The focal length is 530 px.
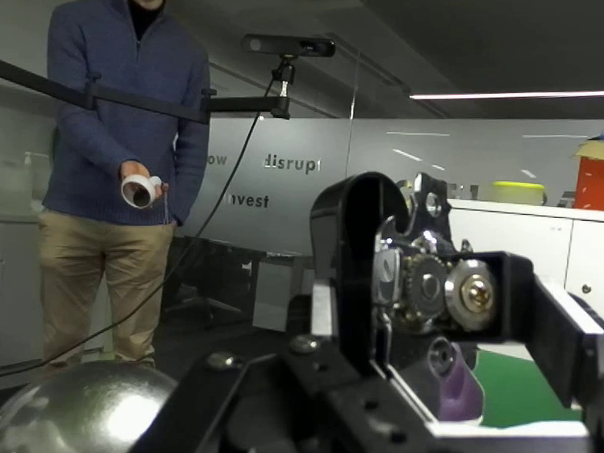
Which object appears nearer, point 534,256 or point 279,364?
point 279,364

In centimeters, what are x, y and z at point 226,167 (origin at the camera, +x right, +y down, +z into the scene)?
(-41.3, -32.3, 293.9)

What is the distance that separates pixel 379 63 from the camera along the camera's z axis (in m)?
4.781

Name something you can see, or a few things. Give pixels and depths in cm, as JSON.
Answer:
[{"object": "person", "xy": [128, 134], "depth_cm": 177.8}, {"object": "can opener", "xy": [429, 286], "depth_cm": 15.9}]

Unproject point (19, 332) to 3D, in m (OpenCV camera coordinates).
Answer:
(-1.456, 0.551, 2.804)

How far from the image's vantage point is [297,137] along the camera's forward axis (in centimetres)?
267.4

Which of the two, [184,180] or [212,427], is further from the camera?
[184,180]

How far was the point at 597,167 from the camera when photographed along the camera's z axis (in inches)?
61.61

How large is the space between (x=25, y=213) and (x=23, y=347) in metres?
0.730

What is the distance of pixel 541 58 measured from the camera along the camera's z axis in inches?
161.66

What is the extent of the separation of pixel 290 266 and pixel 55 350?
263.9cm

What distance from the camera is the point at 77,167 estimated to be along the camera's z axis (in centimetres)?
179.0

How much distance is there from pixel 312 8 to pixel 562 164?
2668 mm

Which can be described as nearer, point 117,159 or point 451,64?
point 117,159

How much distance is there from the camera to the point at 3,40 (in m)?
3.080

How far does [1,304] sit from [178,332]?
1582mm

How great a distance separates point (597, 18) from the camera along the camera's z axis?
11.070 ft

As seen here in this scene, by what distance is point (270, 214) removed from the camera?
2758mm
